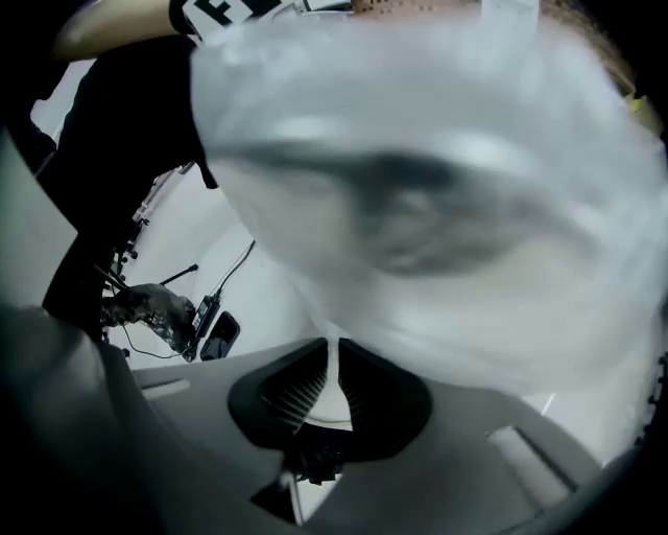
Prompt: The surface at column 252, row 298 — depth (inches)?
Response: 14.2 inches

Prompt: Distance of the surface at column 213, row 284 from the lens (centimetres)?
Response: 41.4 centimetres

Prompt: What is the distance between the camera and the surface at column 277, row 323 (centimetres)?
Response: 32.3 centimetres

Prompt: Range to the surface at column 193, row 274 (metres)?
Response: 0.462 metres

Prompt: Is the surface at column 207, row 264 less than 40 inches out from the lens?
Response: yes

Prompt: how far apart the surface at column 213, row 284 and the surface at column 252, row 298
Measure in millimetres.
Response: 176 millimetres

